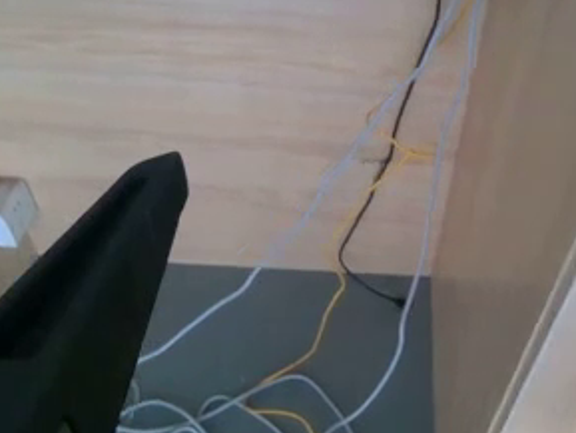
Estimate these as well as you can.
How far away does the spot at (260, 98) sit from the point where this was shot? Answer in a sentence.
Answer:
The spot at (260, 98) appears at a camera distance of 1001 mm.
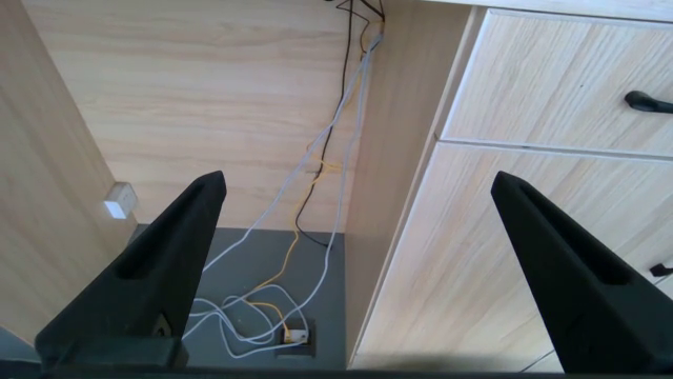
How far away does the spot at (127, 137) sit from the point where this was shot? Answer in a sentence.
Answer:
The spot at (127, 137) appears at a camera distance of 990 mm.
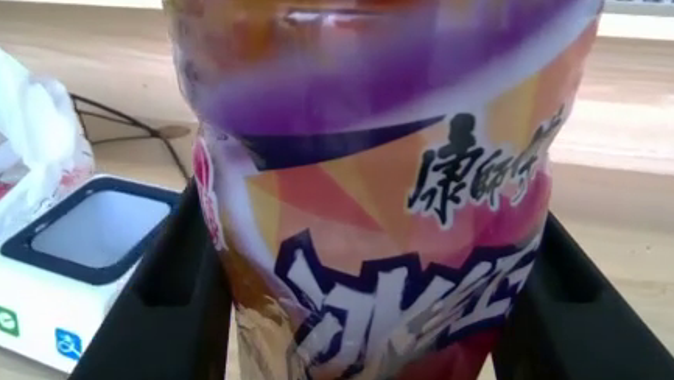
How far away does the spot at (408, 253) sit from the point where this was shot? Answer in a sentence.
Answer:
The spot at (408, 253) appears at a camera distance of 72 mm.
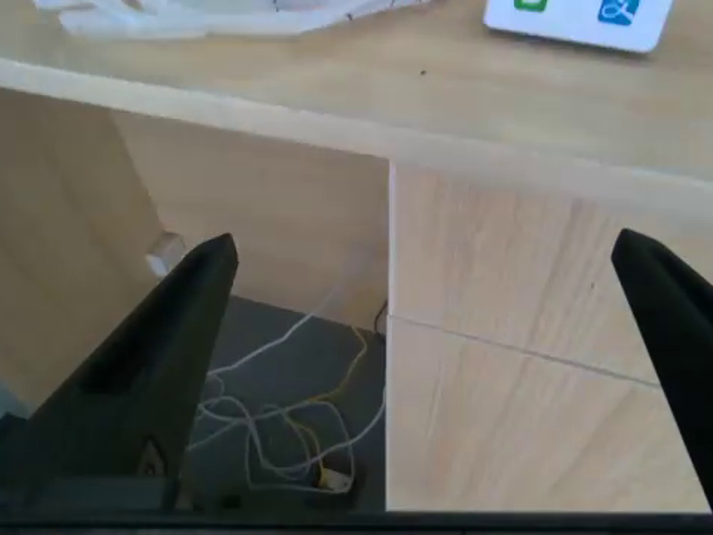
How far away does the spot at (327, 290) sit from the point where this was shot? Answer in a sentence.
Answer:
The spot at (327, 290) appears at a camera distance of 1305 mm.
